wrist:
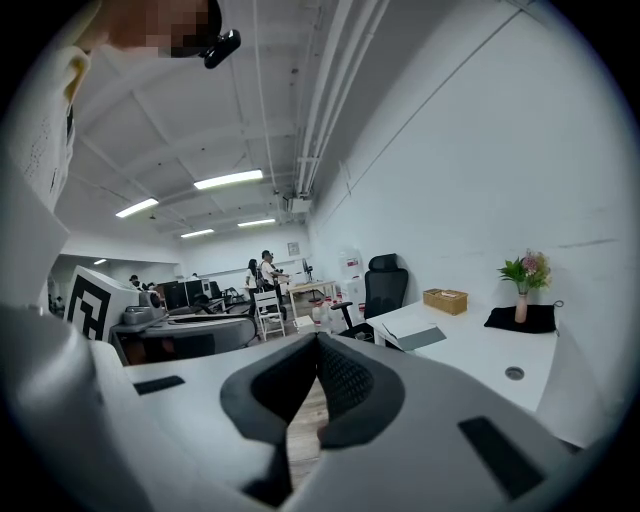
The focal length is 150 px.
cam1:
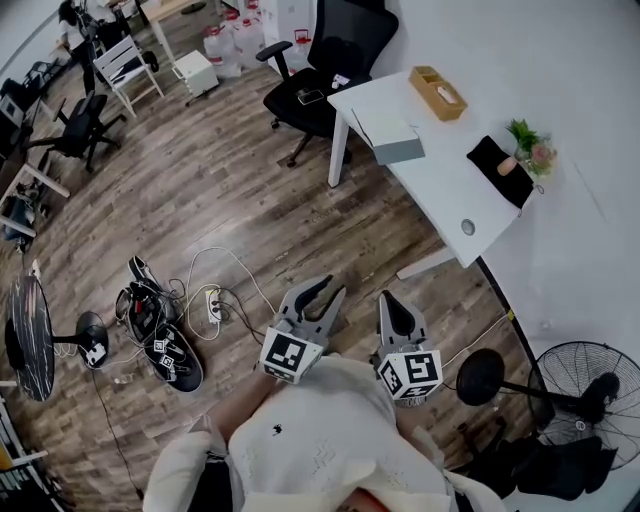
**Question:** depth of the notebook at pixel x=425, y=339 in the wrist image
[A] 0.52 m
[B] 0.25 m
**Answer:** A

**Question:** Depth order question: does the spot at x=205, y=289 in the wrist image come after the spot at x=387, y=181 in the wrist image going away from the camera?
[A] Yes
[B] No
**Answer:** A

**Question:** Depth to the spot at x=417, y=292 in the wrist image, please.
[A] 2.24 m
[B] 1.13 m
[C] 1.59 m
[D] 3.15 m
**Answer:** B

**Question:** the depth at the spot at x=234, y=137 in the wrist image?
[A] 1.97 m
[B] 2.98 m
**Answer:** A

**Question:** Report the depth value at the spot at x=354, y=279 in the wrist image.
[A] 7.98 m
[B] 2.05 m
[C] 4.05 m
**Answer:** B

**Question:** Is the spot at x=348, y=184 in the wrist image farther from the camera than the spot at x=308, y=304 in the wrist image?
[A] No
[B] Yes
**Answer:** A

